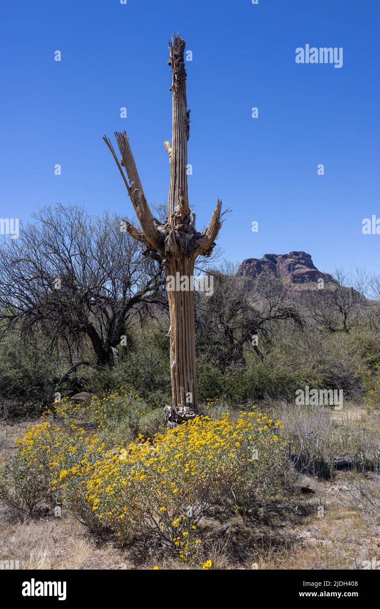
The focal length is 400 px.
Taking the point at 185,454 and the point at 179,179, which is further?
the point at 179,179

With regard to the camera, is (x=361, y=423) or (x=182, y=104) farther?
(x=361, y=423)

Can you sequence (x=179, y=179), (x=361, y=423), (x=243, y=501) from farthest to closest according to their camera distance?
(x=361, y=423)
(x=179, y=179)
(x=243, y=501)

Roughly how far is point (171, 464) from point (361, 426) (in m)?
5.18

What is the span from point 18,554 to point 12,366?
6777 millimetres

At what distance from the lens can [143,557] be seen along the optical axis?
3930 mm

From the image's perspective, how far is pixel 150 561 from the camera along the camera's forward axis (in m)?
3.84

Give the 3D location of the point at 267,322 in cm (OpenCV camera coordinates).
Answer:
(278, 64, 1441)

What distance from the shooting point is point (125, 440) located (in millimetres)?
6688

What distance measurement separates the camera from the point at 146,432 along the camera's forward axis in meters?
7.62

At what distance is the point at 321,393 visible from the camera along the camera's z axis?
1112cm

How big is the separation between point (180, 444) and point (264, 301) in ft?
37.9

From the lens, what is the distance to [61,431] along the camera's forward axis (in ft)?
20.9

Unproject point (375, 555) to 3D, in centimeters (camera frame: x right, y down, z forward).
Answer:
(167, 226, 363)

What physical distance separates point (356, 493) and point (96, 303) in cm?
806

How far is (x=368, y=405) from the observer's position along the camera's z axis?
10086mm

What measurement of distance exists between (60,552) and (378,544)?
308cm

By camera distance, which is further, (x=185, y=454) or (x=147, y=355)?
(x=147, y=355)

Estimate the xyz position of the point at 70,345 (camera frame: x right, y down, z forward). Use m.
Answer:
(-3.31, 1.13, 11.19)

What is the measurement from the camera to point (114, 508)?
3.87 m

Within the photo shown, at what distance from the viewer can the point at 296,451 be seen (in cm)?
606

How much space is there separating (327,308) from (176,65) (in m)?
14.6

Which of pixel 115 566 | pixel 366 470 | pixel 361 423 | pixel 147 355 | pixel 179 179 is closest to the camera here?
pixel 115 566
